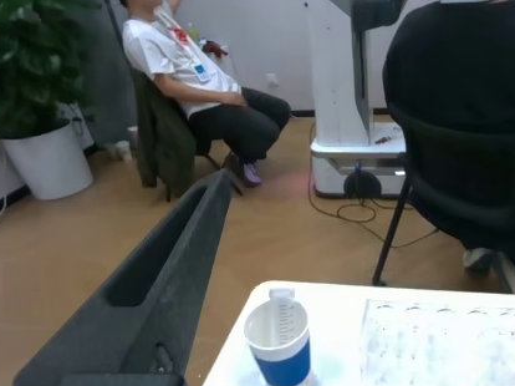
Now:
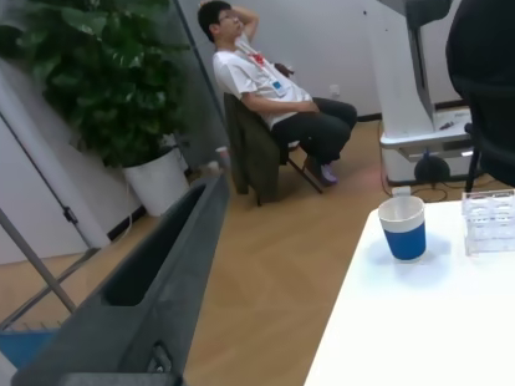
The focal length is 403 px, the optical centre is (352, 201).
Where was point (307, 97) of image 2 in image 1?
[235, 87]
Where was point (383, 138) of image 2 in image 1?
[314, 145]
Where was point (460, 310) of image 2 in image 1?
out of view
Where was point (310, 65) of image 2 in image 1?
[247, 47]
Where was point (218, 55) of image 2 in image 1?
[129, 24]
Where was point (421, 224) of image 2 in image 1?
[303, 347]
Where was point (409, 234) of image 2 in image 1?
[287, 362]
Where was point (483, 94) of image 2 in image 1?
[420, 131]
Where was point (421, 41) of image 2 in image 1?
[365, 46]
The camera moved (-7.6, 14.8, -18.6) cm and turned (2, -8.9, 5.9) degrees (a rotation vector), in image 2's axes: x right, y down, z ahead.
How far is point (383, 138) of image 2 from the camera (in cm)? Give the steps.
Same point in image 1: (314, 145)
Lens distortion: small
Corrected for the turn = (314, 145) rotated by (-2, 8.9, -5.9) degrees = (372, 160)
Parallax in y = 160 - 138 = 22 px
Pixels from centre = 160 - 201 = -41 px
Depth = (focal length * move down - pixels from centre * move ahead) / parallax = (403 * 14.8 - (-41) * (-18.6)) / 22 = (5964.4 - 762.6) / 22 = 5201.8 / 22 = 236.4 cm
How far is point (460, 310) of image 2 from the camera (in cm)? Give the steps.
Same point in image 1: out of view, so can't triangulate
Depth ≈ 55.4 cm
